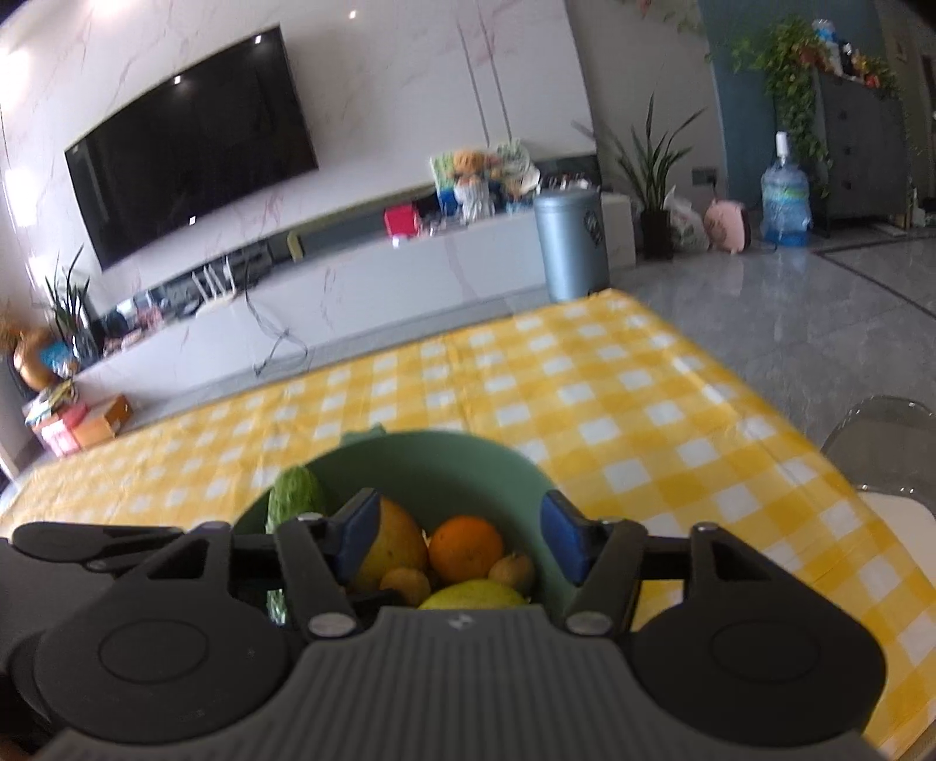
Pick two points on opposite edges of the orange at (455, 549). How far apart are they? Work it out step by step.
True size ≈ 4.4 cm
Opposite edges: (428, 555), (502, 540)
Size in pixels = √((502 - 428)² + (555 - 540)²) = 76 px
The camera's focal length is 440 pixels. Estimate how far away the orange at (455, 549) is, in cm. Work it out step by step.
Depth = focal length × true size / size in pixels = 440 × 4.4 / 76 = 25.5 cm
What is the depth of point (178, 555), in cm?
6.9
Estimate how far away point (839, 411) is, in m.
0.781
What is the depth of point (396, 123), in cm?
156.4
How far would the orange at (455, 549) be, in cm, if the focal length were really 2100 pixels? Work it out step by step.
Depth = focal length × true size / size in pixels = 2100 × 4.4 / 76 = 121.6 cm
